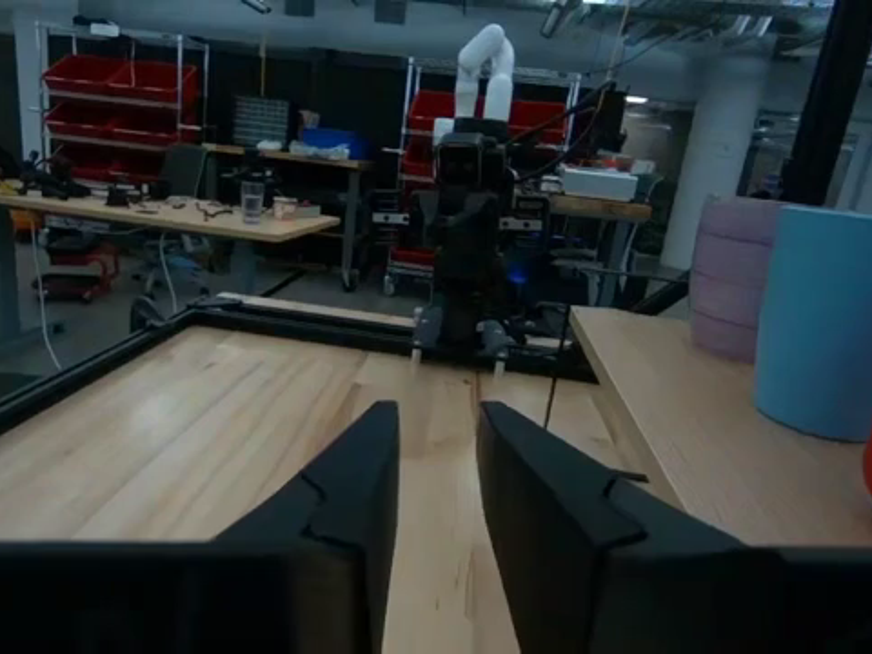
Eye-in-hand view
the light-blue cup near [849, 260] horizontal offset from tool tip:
18.4 centimeters right.
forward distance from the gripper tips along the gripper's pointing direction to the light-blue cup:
14.9 centimeters.
